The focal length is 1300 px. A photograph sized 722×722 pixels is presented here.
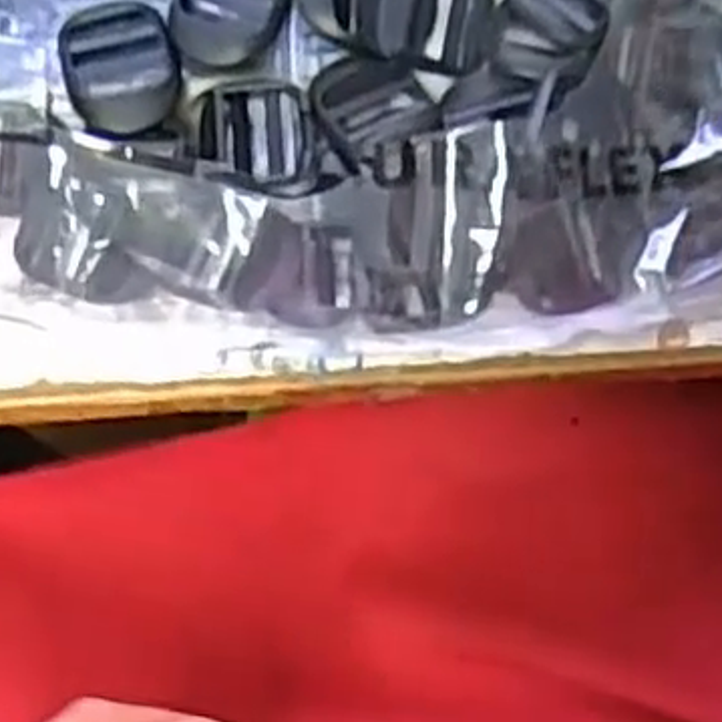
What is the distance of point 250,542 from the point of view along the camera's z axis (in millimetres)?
469

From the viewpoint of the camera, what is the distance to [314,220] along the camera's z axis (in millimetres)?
365

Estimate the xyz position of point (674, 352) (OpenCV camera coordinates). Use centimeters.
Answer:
(8.9, -0.2, 37.2)

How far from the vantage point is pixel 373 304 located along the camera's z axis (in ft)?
1.17

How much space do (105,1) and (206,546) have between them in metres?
0.19

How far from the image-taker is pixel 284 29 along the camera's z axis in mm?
384

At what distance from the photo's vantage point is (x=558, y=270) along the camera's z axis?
357 mm

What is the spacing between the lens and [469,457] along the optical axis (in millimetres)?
481

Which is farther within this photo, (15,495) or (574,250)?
(15,495)

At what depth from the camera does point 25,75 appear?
0.38m

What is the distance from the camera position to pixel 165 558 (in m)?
0.46

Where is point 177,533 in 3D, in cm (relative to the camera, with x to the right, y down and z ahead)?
(-6.6, 6.2, 46.1)

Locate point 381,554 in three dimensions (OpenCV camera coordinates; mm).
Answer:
(7, 71, 472)

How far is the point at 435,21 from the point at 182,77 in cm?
7.4

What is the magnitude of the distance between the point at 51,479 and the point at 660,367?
0.21 meters

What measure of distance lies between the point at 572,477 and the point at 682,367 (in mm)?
107

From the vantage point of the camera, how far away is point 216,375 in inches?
14.31

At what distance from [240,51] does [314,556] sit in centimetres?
18.3
